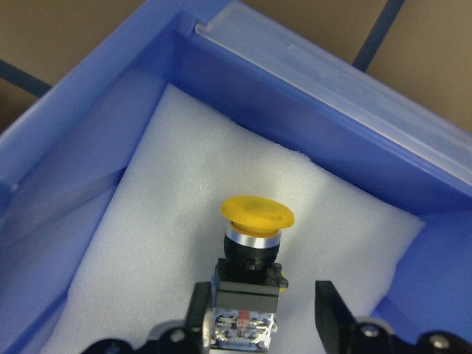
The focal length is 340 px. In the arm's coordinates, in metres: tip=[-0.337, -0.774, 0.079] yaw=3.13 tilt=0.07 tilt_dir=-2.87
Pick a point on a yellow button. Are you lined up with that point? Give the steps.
Yellow button: pixel (258, 217)
Going straight down, the gripper lands at: (259, 291)
Error right in the image ≈ 0.001 m
Error up in the image ≈ 0.037 m
Image right, in the arm's axes = (cos(yaw), sin(yaw)) = (cos(3.13), sin(3.13)) = (-1.000, 0.012)
Image up, in the arm's axes = (-sin(yaw), cos(yaw)) = (-0.012, -1.000)
Move = error right * image right + error up * image up = 0.001 * (-1.000, 0.012) + 0.037 * (-0.012, -1.000) = (-0.001, -0.037) m
Goal = tip + move = (-0.337, -0.774) + (-0.001, -0.037) = (-0.338, -0.811) m
Distance to move = sqrt((-0.001)^2 + (-0.037)^2) = 0.037 m
Lined up (within 0.02 m)? 0.037 >= 0.02, so no
